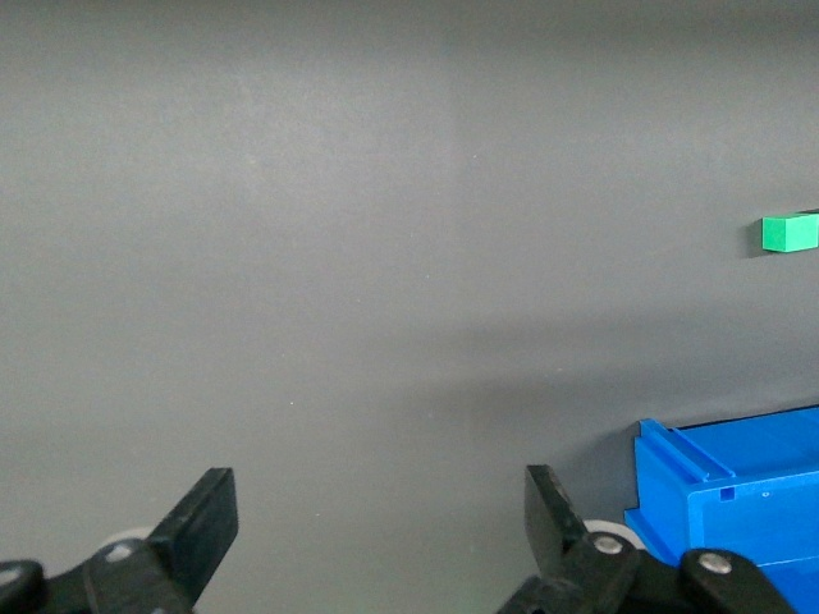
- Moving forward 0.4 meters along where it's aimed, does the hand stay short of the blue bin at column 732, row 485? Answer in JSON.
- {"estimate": false}
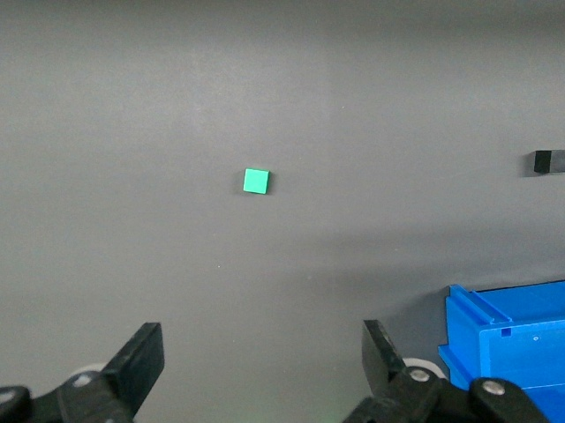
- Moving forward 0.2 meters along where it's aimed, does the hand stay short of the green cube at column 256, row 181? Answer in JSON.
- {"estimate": true}
